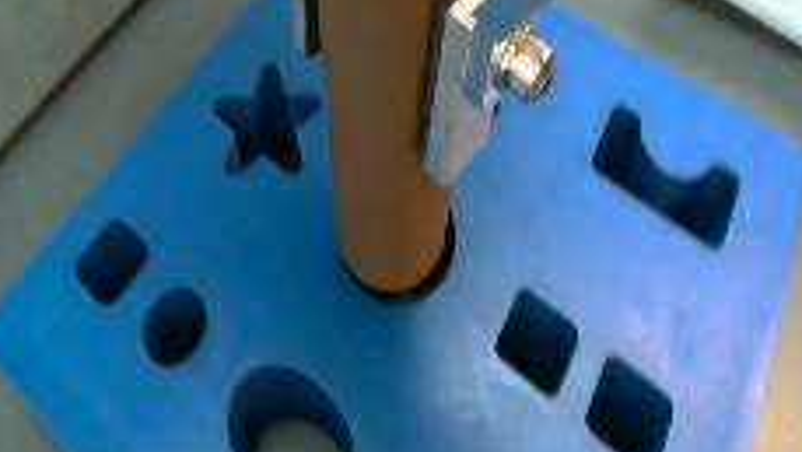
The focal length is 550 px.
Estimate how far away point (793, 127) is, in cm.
28.0
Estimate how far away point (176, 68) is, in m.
0.307
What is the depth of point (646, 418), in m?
0.186
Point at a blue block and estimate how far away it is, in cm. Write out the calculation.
Pixel: (569, 415)
Edge pixels: (18, 279), (766, 365)
Apparent span = √((766 − 18)² + (365 − 279)²) = 753 px
Actual span ≈ 26.0 cm
Depth = focal length × actual span / apparent span = 550 × 26.0 / 753 = 19.0 cm
